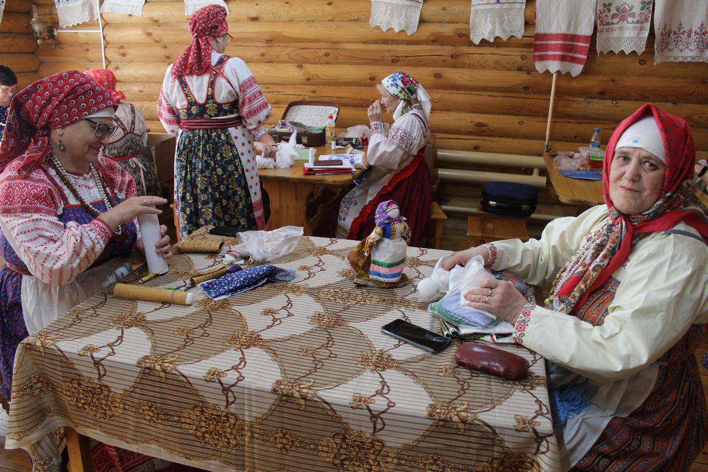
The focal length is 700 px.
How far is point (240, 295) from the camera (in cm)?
168.7
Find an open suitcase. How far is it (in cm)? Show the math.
Location: (307, 119)
Opposite edges: (272, 136), (338, 107)
Span in pixels = √((338 - 272)² + (136 - 107)²) = 72 px
True span ≈ 38.3 cm
Depth = focal length · true span / span in pixels = 700 · 38.3 / 72 = 372.4 cm
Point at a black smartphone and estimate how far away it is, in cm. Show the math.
Location: (417, 336)
Opposite edges: (383, 326), (449, 345)
Span in pixels = √((449 - 383)² + (345 - 326)²) = 69 px
True span ≈ 14.9 cm
Depth = focal length · true span / span in pixels = 700 · 14.9 / 69 = 151.2 cm
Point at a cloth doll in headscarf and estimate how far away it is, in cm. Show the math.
Location: (382, 250)
Opposite edges: (373, 285), (395, 202)
Span in pixels = √((395 - 373)² + (285 - 202)²) = 86 px
True span ≈ 20.9 cm
Depth = focal length · true span / span in pixels = 700 · 20.9 / 86 = 170.1 cm
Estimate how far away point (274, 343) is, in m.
1.491
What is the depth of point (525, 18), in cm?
348.0
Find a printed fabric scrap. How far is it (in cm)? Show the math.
Location: (245, 280)
Opposite edges: (202, 289), (295, 269)
Span in pixels = √((295 - 202)² + (289 - 269)²) = 95 px
True span ≈ 23.4 cm
Depth = focal length · true span / span in pixels = 700 · 23.4 / 95 = 172.4 cm
